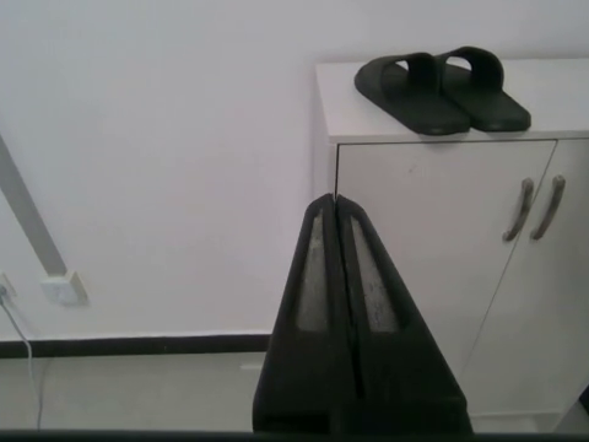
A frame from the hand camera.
1. Can you tell how much farther the camera is from the point at 61,332 than from the point at 460,55? (in inches) A rough figure will do. Spell it out.
Seventeen inches.
2. What's the spatial distance between the point at 344,92 and the point at 460,55? (in inches) A rough figure will do. Spell it out.
Five inches.
3. What's the camera depth reading for the point at 534,408? (in inches) A rough figure will do. Spell it out.
Twenty-six inches.
4. Is the point at 48,420 farther from the camera than the point at 378,112? Return a boolean.
True
5. What distance is the point at 344,92 from the camera at? (in inches) A rough figure will do. Spell it out.
Seventeen inches.
